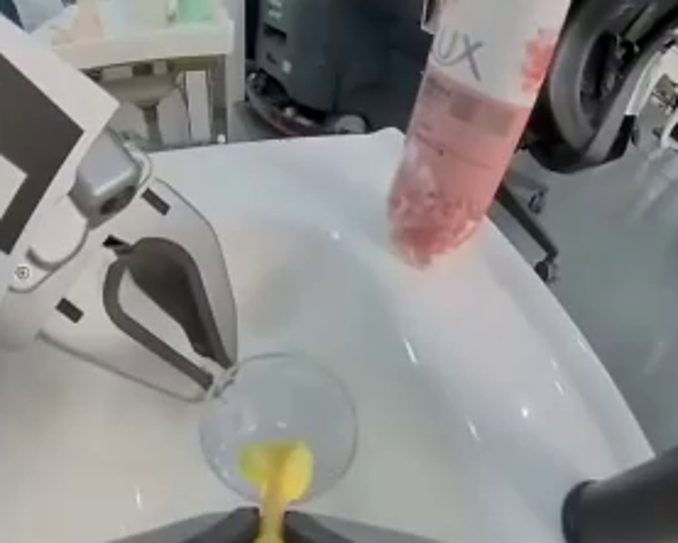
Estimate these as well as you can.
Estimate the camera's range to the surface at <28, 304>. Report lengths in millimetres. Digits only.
113

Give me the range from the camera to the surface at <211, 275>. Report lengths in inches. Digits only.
7.1

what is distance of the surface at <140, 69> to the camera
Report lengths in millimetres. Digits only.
597

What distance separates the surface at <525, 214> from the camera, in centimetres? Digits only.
107.9

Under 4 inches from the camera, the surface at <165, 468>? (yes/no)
No.

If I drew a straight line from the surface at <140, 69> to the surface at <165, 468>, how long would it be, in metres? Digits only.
0.715

